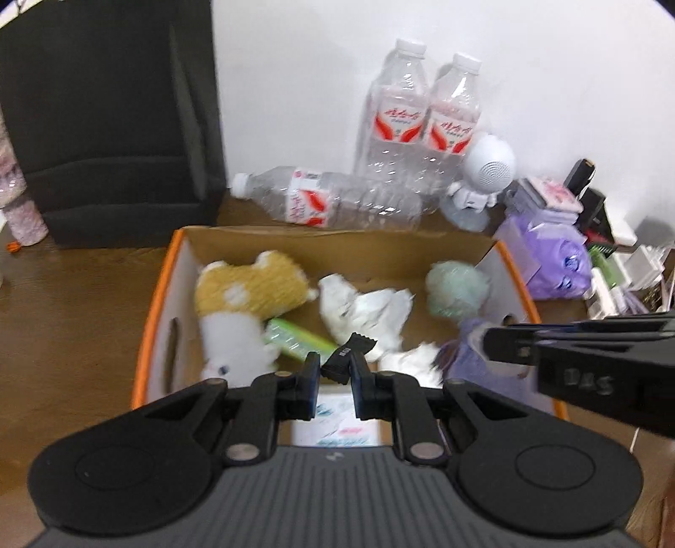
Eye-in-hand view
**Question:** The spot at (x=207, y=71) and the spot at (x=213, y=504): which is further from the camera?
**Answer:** The spot at (x=207, y=71)

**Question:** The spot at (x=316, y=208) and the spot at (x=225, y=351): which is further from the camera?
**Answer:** The spot at (x=316, y=208)

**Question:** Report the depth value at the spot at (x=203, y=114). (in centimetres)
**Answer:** 27.3cm

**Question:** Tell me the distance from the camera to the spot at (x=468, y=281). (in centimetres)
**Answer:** 27.9cm

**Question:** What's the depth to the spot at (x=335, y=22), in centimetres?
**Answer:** 25.0cm

